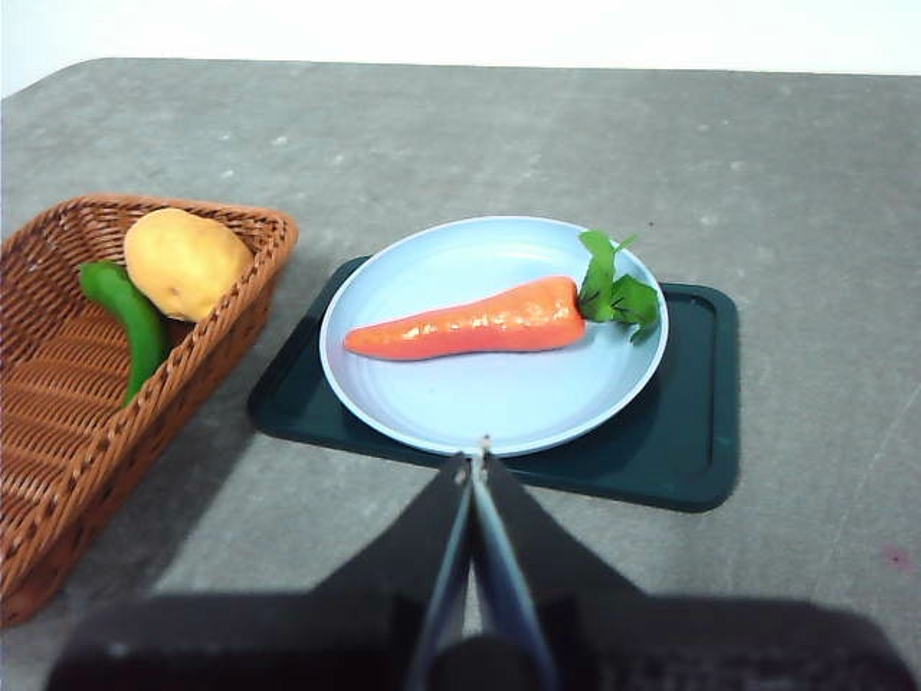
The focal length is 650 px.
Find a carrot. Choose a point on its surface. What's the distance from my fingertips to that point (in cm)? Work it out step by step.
Where the fingertips would meet: pixel (477, 499), depth ~ 12.3 cm
Carrot: pixel (536, 315), depth ~ 35.7 cm
Ahead = object depth - fingertip depth = 35.7 - 12.3 = 23.4 cm
Right of the fingertips ~ 3.4 cm
Down from the fingertips ~ -4.5 cm
Distance = sqrt(ahead**2 + right**2 + down**2) = sqrt(23.4**2 + 3.4**2 + (-4.5)**2) = 24.1 cm
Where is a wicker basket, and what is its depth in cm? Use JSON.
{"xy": [52, 396], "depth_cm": 38.9}
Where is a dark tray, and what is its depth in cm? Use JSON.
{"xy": [667, 452], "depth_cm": 32.4}
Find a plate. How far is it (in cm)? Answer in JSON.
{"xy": [533, 402], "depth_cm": 35.1}
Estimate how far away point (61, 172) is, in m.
0.632
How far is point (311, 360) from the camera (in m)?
0.396
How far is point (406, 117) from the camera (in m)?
0.645
